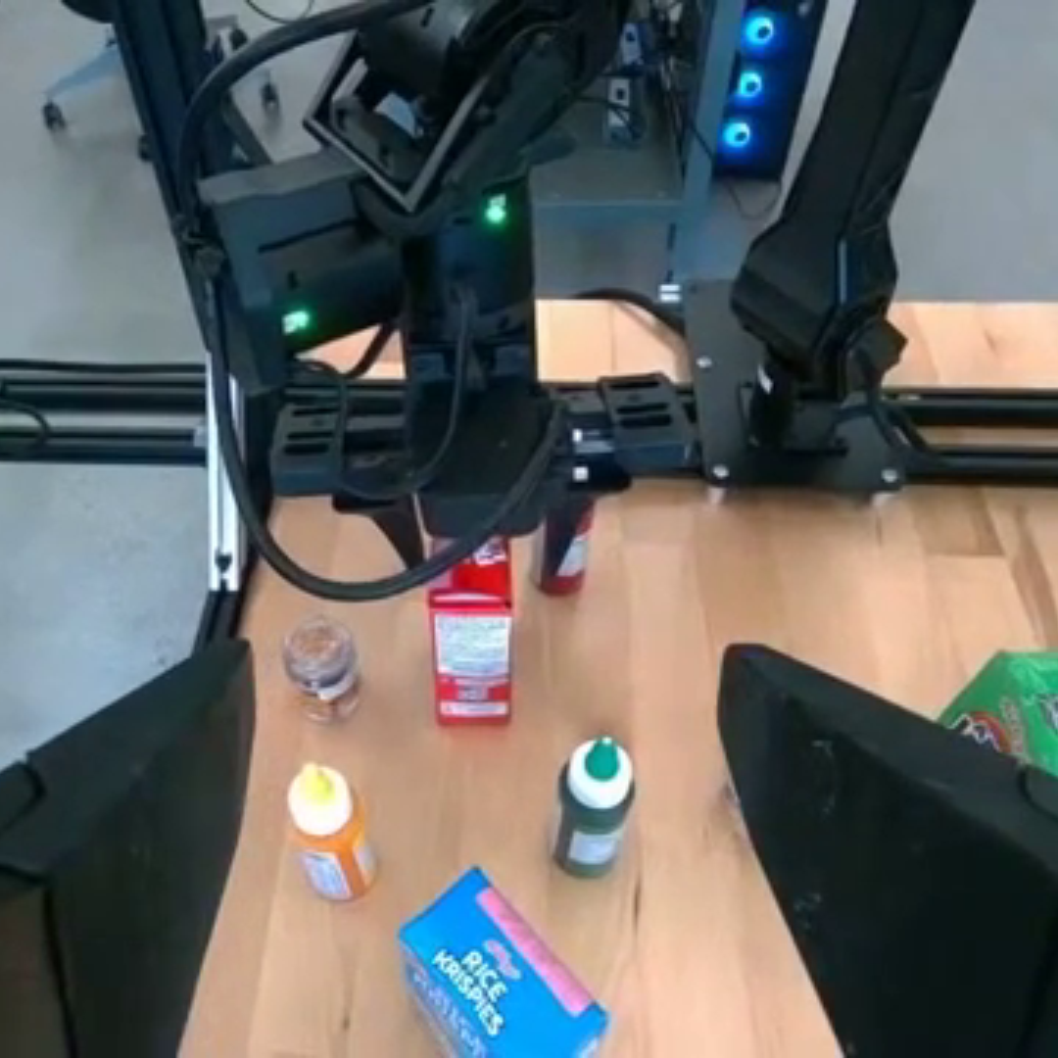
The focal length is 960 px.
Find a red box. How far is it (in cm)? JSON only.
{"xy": [474, 592], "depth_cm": 45.3}
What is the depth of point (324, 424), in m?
0.430
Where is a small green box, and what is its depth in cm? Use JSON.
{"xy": [1030, 709], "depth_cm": 39.7}
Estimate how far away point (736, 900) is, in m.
0.474
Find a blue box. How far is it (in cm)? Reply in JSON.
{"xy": [506, 1003], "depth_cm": 33.7}
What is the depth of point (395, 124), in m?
0.330
